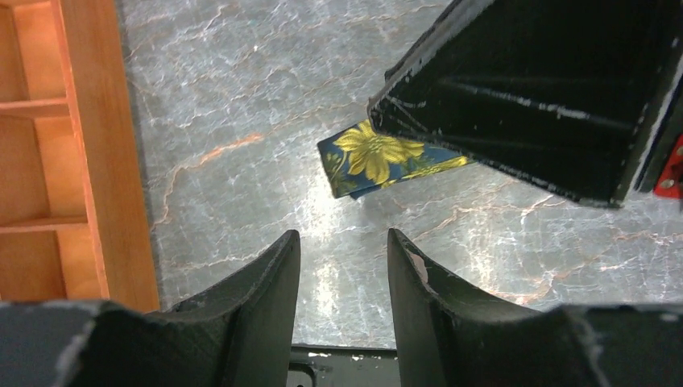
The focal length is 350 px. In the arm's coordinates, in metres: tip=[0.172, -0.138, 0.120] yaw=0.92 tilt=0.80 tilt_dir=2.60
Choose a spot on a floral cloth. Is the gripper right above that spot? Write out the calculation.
Floral cloth: pixel (370, 160)
Spot straight below the gripper: (360, 206)
Gap right in the picture ≈ 0.010 m
Gap up in the picture ≈ 0.033 m
Picture right, in the arm's axes = (cos(yaw), sin(yaw)) = (cos(0.92), sin(0.92)) = (0.606, 0.796)
Picture up, in the arm's axes = (-sin(yaw), cos(yaw)) = (-0.796, 0.606)
Move = gap right × picture right + gap up × picture up = 0.010 × (0.606, 0.796) + 0.033 × (-0.796, 0.606) = (-0.020, 0.028) m
Goal = tip + move = (0.172, -0.138) + (-0.020, 0.028) = (0.152, -0.110) m
Distance to move = √((-0.020)² + 0.028²) = 0.034 m
Lined up (within 0.02 m)? 0.034 ≥ 0.02, so no
